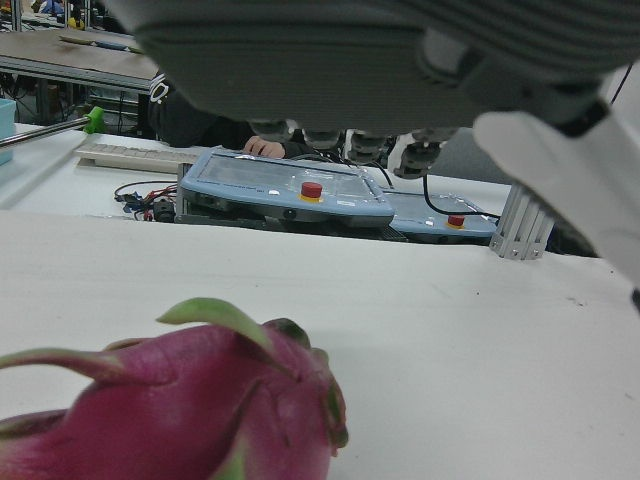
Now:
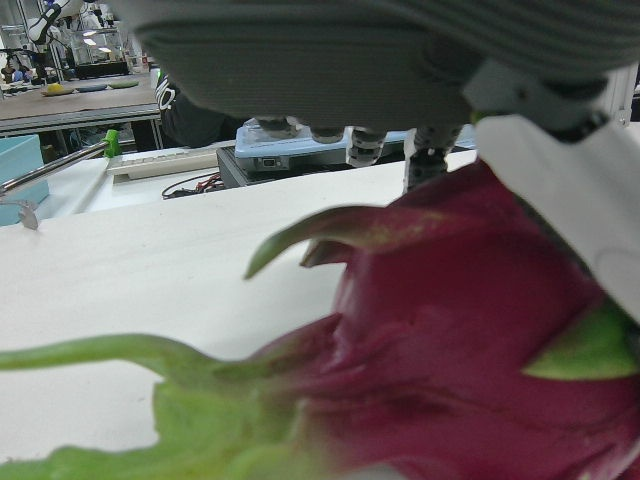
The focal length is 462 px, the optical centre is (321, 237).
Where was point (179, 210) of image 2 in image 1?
[93, 233]
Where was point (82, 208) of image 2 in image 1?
[32, 186]
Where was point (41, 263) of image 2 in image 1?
out of view
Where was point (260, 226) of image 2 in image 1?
[153, 276]
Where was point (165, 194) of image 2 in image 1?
[117, 193]
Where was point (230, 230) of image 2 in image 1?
[124, 272]
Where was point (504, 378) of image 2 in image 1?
out of view
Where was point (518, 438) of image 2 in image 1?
out of view
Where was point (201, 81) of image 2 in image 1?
on the gripper
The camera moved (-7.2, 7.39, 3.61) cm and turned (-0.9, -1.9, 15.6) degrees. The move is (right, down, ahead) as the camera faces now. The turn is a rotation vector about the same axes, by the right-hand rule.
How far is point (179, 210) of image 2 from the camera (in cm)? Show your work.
Match in image 1: (93, 233)
Lens distortion: small
Corrected for the turn = (93, 233) rotated by (0.9, 1.9, -15.6) degrees = (118, 284)
Parallax in y = 284 - 210 = 74 px
Pixels from centre = 284 - 237 = 47 px
Depth = (focal length * move down - pixels from centre * move ahead) / parallax = (462 * 7.39 - 47 * 3.61) / 74 = (3414.18 - 169.67) / 74 = 3244.51 / 74 = 43.8 cm
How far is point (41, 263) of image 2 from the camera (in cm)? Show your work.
Match in image 1: out of view, so can't triangulate
Estimated depth ≈ 34.8 cm
